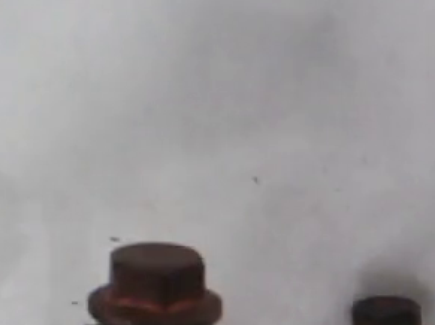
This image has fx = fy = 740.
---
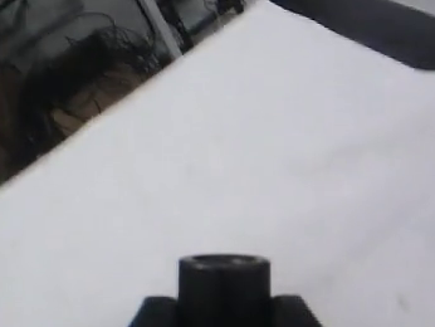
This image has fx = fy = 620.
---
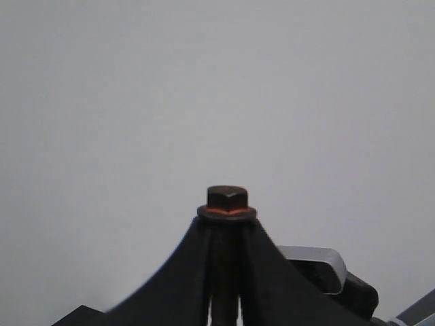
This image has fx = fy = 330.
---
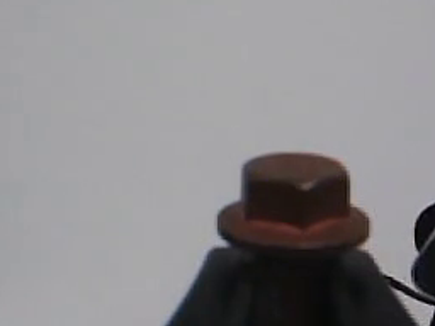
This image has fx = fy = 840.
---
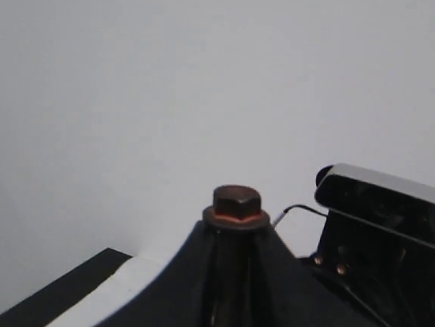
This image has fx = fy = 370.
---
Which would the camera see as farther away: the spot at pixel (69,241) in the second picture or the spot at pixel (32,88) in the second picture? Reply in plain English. Between the spot at pixel (69,241) in the second picture and the spot at pixel (32,88) in the second picture, the more distant from the lens is the spot at pixel (32,88) in the second picture.
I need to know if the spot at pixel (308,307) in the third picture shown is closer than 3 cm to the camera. No.
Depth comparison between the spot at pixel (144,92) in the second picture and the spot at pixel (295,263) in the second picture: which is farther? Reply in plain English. Of the pair the spot at pixel (144,92) in the second picture and the spot at pixel (295,263) in the second picture, the one farther out is the spot at pixel (144,92) in the second picture.
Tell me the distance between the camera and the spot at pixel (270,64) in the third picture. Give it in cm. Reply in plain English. The spot at pixel (270,64) in the third picture lies at roughly 60.8 cm from the camera.
